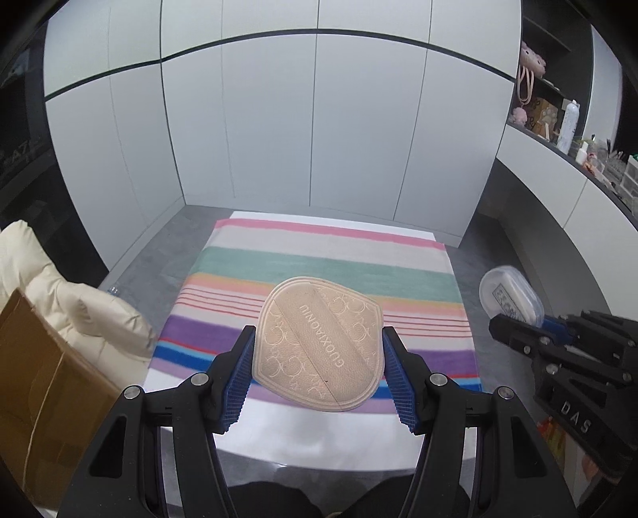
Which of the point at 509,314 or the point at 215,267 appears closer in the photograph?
the point at 509,314

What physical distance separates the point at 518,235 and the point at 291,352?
1.927m

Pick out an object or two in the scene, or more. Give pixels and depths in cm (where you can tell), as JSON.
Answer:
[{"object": "shelf", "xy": [558, 120]}, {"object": "striped cloth", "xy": [319, 271]}, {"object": "flat beige embossed pouch", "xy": [319, 343], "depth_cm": 10.3}, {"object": "cream padded jacket", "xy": [60, 287]}, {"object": "brown cardboard box", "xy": [44, 383]}]

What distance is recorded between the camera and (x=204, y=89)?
0.914m

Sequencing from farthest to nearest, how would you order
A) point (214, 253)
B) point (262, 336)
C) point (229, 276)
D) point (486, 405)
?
point (214, 253) → point (229, 276) → point (262, 336) → point (486, 405)

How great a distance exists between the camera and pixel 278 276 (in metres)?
0.474

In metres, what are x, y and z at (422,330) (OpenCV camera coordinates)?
(0.188, 0.109, 0.398)

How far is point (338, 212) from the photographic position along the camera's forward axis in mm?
1325

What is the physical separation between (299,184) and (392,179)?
1.602ft

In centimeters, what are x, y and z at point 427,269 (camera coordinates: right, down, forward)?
(24.5, 0.0, 50.5)

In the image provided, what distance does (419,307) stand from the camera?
0.433 meters

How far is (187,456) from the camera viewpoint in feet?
0.134

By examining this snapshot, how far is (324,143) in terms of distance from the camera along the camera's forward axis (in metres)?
1.061

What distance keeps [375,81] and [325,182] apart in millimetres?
581

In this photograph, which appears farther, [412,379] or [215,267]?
[215,267]

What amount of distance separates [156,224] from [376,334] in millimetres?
1563

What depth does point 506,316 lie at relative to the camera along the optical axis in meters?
0.123

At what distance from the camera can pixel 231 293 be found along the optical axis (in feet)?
1.439
